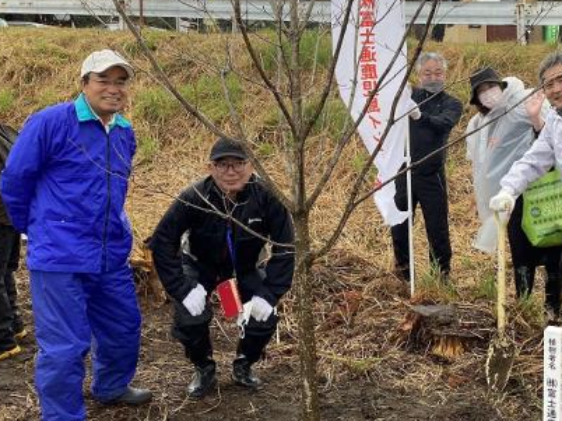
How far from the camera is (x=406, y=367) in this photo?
3.64 meters

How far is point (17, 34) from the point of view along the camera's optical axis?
36.9 ft

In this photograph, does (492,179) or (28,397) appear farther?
(492,179)

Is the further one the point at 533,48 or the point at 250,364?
the point at 533,48

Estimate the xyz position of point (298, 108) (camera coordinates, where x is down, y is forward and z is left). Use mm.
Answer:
(-332, 2135, -58)

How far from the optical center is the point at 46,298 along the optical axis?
2.93m

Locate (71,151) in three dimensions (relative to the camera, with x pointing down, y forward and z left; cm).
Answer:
(-26, 298, 90)

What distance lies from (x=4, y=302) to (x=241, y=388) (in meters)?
1.50

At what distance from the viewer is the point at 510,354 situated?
3.32 m

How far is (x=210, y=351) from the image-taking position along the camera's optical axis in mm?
3449

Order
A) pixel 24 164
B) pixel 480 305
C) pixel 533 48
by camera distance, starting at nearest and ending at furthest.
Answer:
pixel 24 164 → pixel 480 305 → pixel 533 48

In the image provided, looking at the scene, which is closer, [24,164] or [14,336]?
[24,164]

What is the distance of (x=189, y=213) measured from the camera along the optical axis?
325 centimetres

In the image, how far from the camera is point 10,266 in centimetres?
431

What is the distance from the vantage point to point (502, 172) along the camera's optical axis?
13.6ft

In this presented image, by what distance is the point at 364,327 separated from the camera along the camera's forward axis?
419cm

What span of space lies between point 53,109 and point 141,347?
5.85 feet

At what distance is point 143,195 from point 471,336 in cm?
480

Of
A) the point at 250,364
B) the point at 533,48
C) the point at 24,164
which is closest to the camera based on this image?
the point at 24,164

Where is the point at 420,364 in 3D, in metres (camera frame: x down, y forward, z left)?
(0.85, 3.65, -0.77)

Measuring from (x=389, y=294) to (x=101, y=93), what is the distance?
2.61 metres

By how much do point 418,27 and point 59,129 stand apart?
6671 millimetres

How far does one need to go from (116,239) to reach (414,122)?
7.98 ft
